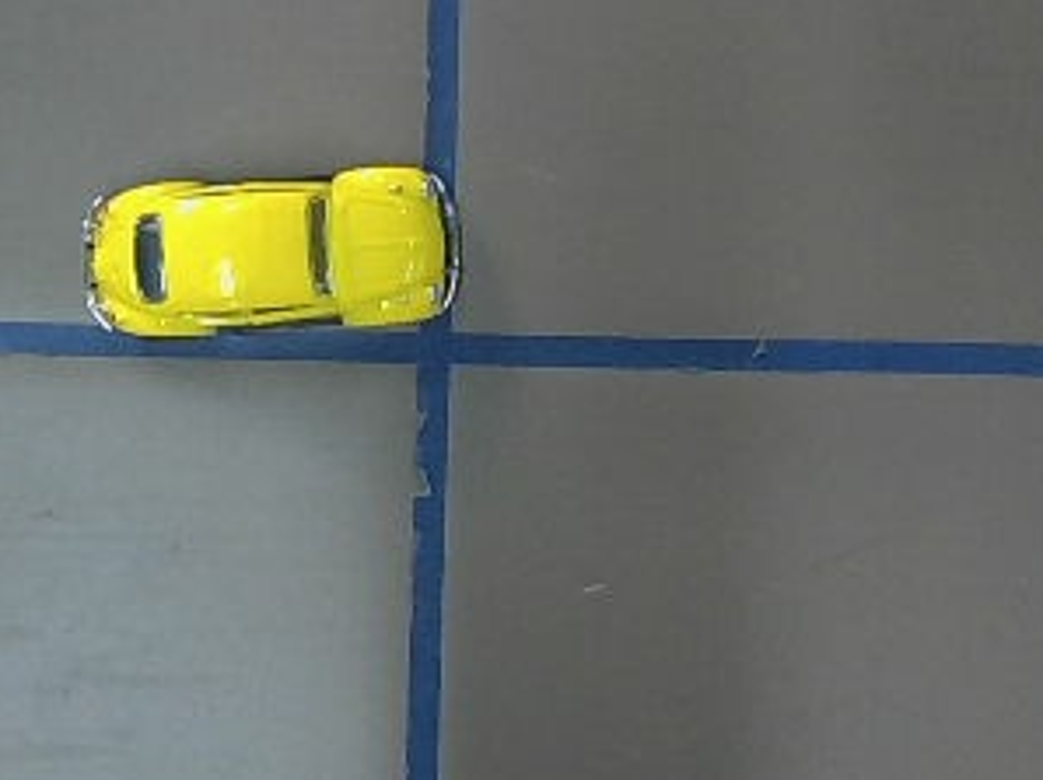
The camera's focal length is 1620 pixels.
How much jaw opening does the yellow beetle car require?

Just about 4.1cm.

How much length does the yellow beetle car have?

11.0cm end to end.

